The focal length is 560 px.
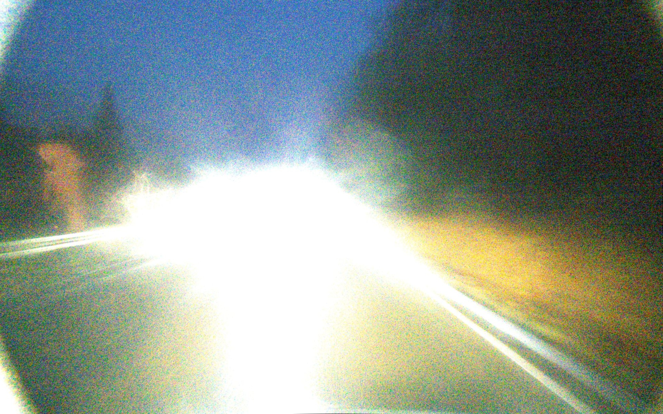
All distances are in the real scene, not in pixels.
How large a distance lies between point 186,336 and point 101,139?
5188 centimetres

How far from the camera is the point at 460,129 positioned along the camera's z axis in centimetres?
2671

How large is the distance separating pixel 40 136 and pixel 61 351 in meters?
46.6

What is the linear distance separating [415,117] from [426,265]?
2401cm

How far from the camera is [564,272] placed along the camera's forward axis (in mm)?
9159

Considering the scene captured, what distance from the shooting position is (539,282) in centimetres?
944

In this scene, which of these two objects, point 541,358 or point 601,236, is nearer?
point 541,358

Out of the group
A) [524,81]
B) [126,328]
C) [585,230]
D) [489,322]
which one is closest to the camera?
[126,328]

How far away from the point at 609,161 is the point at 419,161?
20.5m

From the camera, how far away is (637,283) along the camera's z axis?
23.6 feet

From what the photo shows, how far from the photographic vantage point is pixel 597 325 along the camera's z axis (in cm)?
692

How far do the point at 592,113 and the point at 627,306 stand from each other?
893 cm

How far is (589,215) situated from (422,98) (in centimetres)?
2569

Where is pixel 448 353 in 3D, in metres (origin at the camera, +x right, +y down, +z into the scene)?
(1.20, 1.54, 6.01)

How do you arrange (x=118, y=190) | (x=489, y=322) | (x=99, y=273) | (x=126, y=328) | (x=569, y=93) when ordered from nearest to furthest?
(x=126, y=328), (x=489, y=322), (x=99, y=273), (x=569, y=93), (x=118, y=190)

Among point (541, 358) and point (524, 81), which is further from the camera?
point (524, 81)

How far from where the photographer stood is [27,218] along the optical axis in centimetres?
3348

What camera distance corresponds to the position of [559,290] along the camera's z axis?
8.69 metres

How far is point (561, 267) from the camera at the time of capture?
9474mm

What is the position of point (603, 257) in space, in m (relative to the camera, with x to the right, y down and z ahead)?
(4.20, 0.81, 8.78)

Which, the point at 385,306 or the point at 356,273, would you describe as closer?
the point at 385,306

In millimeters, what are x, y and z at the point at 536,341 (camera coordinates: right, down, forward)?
(2293, 1512, 6408)

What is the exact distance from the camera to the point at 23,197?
3320cm
